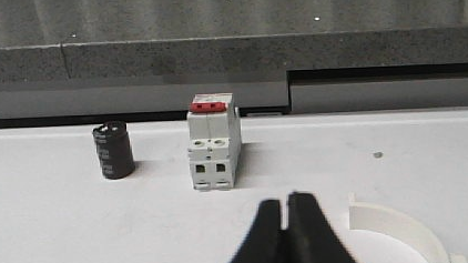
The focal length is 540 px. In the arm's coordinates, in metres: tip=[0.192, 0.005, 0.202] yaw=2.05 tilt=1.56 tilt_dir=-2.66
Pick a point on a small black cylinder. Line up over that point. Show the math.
Small black cylinder: pixel (112, 141)
Going straight down, the gripper lands: below the picture
Offset right in the picture ≈ -0.166 m
Offset up in the picture ≈ 0.340 m
Picture right, in the arm's axes = (cos(yaw), sin(yaw)) = (cos(2.05), sin(2.05)) = (-0.461, 0.887)
Picture up, in the arm's axes = (-sin(yaw), cos(yaw)) = (-0.887, -0.461)
Move = offset right × picture right + offset up × picture up = -0.166 × (-0.461, 0.887) + 0.340 × (-0.887, -0.461) = (-0.225, -0.304) m
Goal = tip + move = (0.192, 0.005) + (-0.225, -0.304) = (-0.033, -0.299) m
Distance to move = √((-0.225)² + (-0.304)²) = 0.378 m
Already lined up (within 0.02 m)? 0.378 ≥ 0.02, so no
